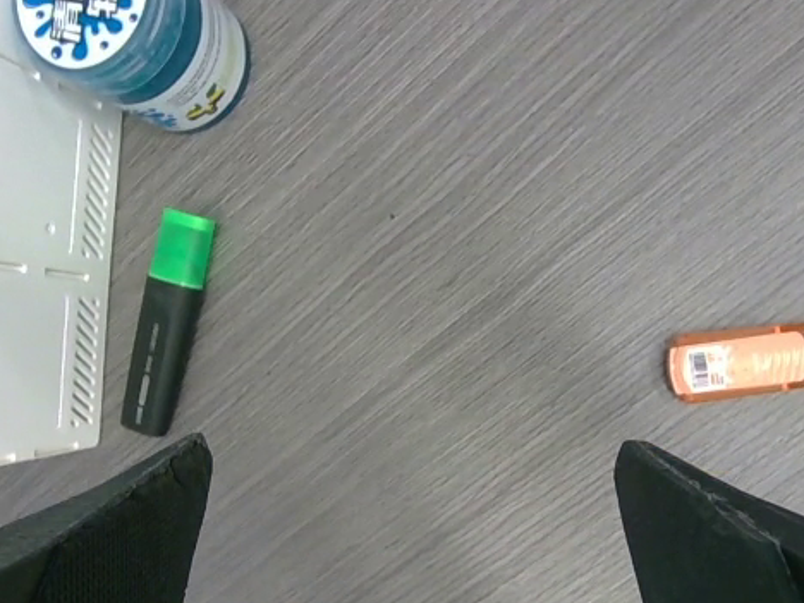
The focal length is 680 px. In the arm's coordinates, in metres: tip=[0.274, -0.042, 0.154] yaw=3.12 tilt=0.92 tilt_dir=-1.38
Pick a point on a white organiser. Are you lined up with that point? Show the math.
White organiser: at (18, 256)
Going straight down, the gripper lands at: (510, 410)
Error right in the image: about -0.194 m
Error up in the image: about 0.065 m
Image right, in the arm's axes = (cos(yaw), sin(yaw)) = (cos(3.12), sin(3.12)) = (-1.000, 0.022)
Image up, in the arm's axes = (-sin(yaw), cos(yaw)) = (-0.022, -1.000)
Move = error right * image right + error up * image up = -0.194 * (-1.000, 0.022) + 0.065 * (-0.022, -1.000) = (0.193, -0.069) m
New position = tip + move = (0.274, -0.042) + (0.193, -0.069) = (0.467, -0.111) m
Length of the move = sqrt(0.193^2 + (-0.069)^2) = 0.205 m
Lined up (within 0.02 m)? 0.205 >= 0.02, so no
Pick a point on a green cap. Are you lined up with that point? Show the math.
Green cap: at (182, 253)
Going straight down, the gripper lands at: (510, 410)
Error right in the image: about -0.145 m
Error up in the image: about 0.070 m
Image right, in the arm's axes = (cos(yaw), sin(yaw)) = (cos(3.12), sin(3.12)) = (-1.000, 0.022)
Image up, in the arm's axes = (-sin(yaw), cos(yaw)) = (-0.022, -1.000)
Move = error right * image right + error up * image up = -0.145 * (-1.000, 0.022) + 0.070 * (-0.022, -1.000) = (0.143, -0.073) m
New position = tip + move = (0.274, -0.042) + (0.143, -0.073) = (0.417, -0.115) m
Length of the move = sqrt(0.143^2 + (-0.073)^2) = 0.161 m
Lined up (within 0.02 m)? 0.161 >= 0.02, so no
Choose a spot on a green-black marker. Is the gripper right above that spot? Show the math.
Green-black marker: at (164, 334)
Going straight down, the gripper lands at: (510, 410)
Error right in the image: about -0.156 m
Error up in the image: about 0.034 m
Image right, in the arm's axes = (cos(yaw), sin(yaw)) = (cos(3.12), sin(3.12)) = (-1.000, 0.022)
Image up, in the arm's axes = (-sin(yaw), cos(yaw)) = (-0.022, -1.000)
Move = error right * image right + error up * image up = -0.156 * (-1.000, 0.022) + 0.034 * (-0.022, -1.000) = (0.155, -0.037) m
New position = tip + move = (0.274, -0.042) + (0.155, -0.037) = (0.429, -0.079) m
Length of the move = sqrt(0.155^2 + (-0.037)^2) = 0.159 m
Lined up (within 0.02 m)? 0.159 >= 0.02, so no
